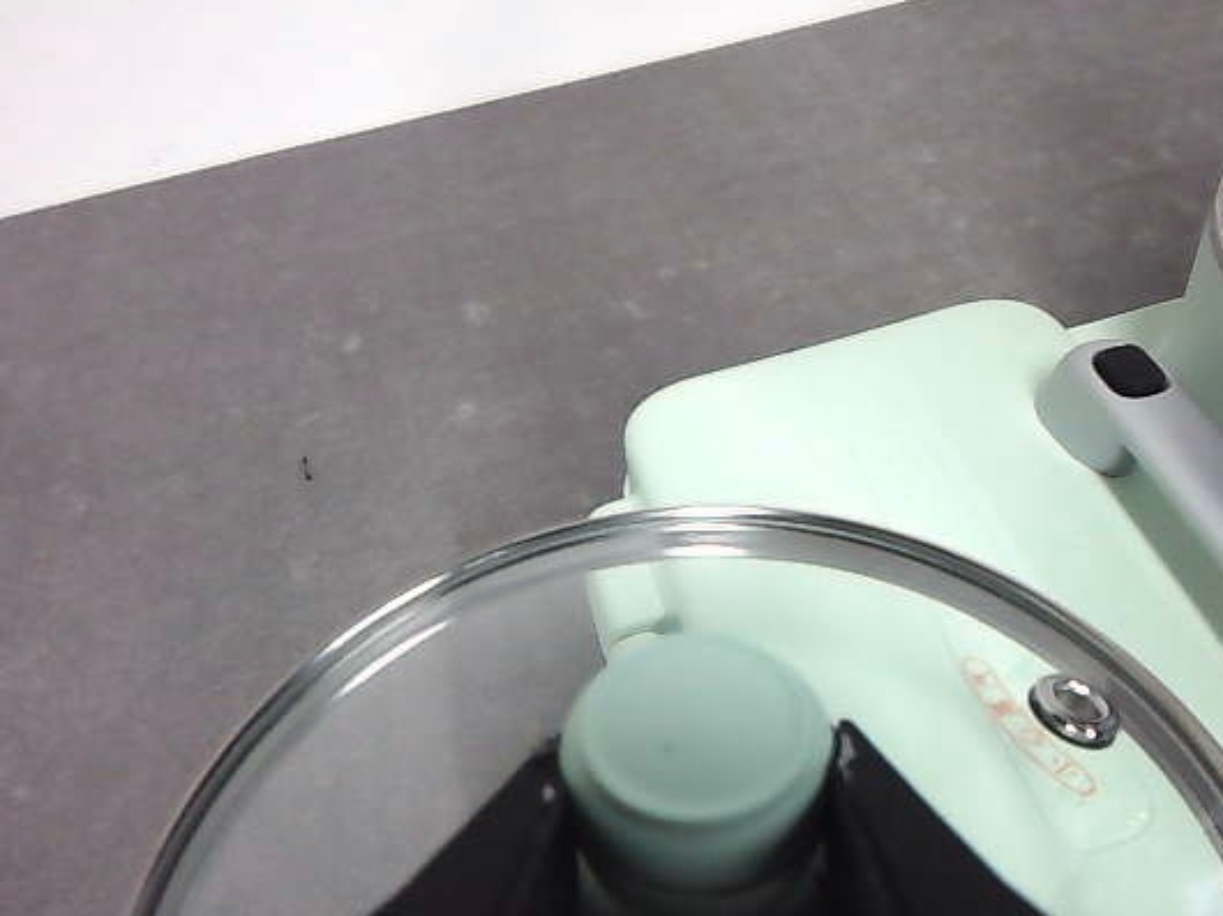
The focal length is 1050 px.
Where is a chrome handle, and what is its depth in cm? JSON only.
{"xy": [1111, 407], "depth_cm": 30.1}
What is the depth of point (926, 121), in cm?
61.6
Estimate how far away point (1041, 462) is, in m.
0.333
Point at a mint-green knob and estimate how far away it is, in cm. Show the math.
Pixel: (695, 744)
Endpoints: (665, 890), (719, 637)
Span in the image = sqrt((719 - 665)^2 + (890 - 637)^2) = 259 px
Real span: about 2.9 cm
Depth = focal length * real span / span in the image = 1050 * 2.9 / 259 = 11.8 cm
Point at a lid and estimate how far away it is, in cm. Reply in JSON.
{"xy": [799, 626], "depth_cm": 19.6}
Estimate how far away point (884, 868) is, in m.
0.086
